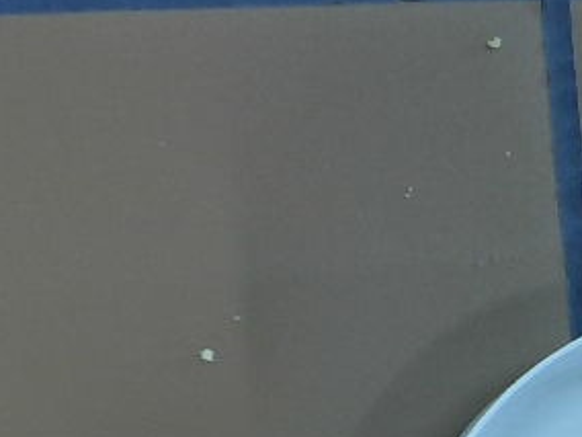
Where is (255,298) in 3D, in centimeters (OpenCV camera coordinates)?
(-1.0, 2.2, 27.0)

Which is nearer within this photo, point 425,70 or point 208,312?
point 208,312

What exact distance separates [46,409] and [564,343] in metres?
0.16

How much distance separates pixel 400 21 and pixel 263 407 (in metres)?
0.12

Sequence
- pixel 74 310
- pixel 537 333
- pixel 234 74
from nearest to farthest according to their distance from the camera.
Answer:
pixel 74 310 < pixel 234 74 < pixel 537 333

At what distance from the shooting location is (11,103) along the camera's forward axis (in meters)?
0.25

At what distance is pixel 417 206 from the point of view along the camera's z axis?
0.943ft

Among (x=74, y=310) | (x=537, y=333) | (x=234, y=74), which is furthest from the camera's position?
(x=537, y=333)

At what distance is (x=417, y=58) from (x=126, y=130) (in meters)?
0.09

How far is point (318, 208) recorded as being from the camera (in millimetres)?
278

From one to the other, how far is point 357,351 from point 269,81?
0.08m

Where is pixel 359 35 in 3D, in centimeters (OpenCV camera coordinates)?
(1.9, -5.2, 28.8)

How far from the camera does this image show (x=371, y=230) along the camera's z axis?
28.2 cm

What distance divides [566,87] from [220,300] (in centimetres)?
12.5

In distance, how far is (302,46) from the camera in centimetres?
28.2

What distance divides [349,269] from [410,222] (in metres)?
0.02

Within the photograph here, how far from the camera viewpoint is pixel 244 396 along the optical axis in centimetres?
26.6

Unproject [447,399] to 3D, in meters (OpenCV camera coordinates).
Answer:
(0.046, 0.053, 0.284)

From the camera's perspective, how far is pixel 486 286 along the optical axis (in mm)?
292

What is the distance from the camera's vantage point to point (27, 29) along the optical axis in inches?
10.14

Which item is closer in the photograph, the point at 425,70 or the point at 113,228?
the point at 113,228

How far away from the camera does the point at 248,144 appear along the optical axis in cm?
27.4

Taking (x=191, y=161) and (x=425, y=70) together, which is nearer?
(x=191, y=161)
